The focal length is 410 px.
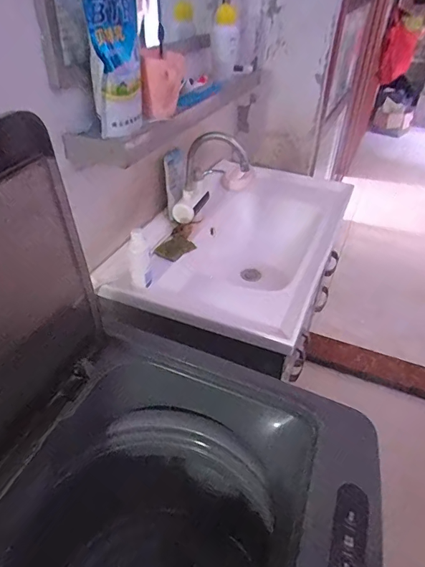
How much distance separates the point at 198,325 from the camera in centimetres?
82.0

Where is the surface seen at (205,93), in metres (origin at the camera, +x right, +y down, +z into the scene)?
(-0.018, -0.470, 1.029)

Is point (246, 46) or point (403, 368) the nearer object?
point (246, 46)

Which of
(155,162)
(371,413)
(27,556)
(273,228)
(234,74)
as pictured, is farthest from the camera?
(371,413)

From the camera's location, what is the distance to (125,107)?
71.9 centimetres

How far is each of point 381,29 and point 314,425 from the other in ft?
7.18

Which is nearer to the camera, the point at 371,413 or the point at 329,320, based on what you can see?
the point at 371,413

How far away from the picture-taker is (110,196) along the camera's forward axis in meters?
0.99

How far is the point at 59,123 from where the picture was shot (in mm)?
681

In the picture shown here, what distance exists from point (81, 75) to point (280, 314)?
58.6 cm

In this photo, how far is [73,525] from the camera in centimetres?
82.6

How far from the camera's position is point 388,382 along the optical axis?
5.379ft

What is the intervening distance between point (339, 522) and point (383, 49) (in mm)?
2463

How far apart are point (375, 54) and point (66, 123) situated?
6.902 feet

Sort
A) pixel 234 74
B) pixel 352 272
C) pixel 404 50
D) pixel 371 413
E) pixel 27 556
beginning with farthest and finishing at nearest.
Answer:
pixel 404 50 > pixel 352 272 > pixel 371 413 > pixel 234 74 > pixel 27 556

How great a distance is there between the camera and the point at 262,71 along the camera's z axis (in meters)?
1.24

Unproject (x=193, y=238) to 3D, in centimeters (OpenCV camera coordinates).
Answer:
(-5.2, -12.6, 115.2)

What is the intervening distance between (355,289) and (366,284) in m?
0.08

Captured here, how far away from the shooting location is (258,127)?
1354mm

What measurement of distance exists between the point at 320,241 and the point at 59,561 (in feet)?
3.31

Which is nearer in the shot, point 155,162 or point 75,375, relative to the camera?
point 75,375

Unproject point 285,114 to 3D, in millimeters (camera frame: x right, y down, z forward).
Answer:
(227, -525, 1295)

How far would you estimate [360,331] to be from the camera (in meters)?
1.88
